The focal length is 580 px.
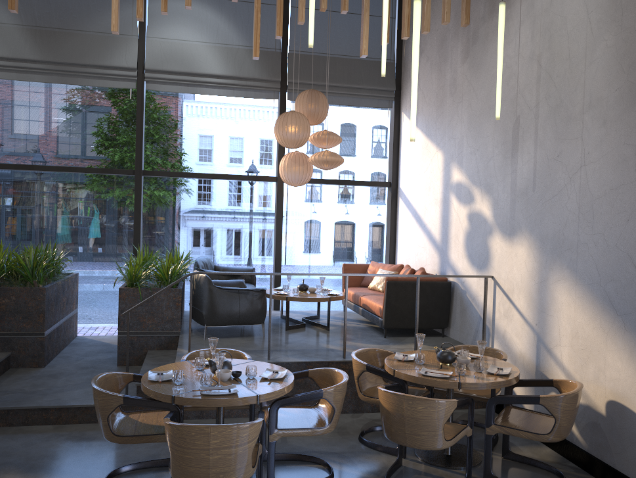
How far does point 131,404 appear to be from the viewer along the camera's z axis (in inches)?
153

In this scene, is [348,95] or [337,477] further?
[348,95]

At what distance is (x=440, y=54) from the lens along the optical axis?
25.2 ft

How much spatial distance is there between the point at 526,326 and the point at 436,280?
163cm

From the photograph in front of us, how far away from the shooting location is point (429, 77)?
26.3 ft

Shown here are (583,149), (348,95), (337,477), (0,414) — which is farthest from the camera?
(348,95)

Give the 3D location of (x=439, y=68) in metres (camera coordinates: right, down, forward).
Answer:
(1.61, -2.26, 7.69)

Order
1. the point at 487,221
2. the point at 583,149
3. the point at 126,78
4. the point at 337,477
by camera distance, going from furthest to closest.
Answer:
the point at 126,78 > the point at 487,221 > the point at 583,149 > the point at 337,477

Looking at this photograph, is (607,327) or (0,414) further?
(0,414)

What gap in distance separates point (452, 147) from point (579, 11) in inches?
101

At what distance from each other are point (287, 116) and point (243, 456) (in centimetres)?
486

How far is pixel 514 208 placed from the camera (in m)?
5.77

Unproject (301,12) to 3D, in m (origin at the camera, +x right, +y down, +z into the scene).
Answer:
(-0.17, -2.35, 6.03)

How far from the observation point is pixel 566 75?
4.99m

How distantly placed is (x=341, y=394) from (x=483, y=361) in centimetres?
122

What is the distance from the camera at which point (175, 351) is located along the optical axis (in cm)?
675

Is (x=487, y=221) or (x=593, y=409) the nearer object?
(x=593, y=409)

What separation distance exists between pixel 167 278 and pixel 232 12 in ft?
13.8

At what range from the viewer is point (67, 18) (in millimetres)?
8165

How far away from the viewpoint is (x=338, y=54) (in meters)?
8.95

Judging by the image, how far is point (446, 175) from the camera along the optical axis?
7.39 metres

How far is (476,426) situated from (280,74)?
5.70 meters

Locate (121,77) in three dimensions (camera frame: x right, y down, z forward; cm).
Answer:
(-280, -230, 831)
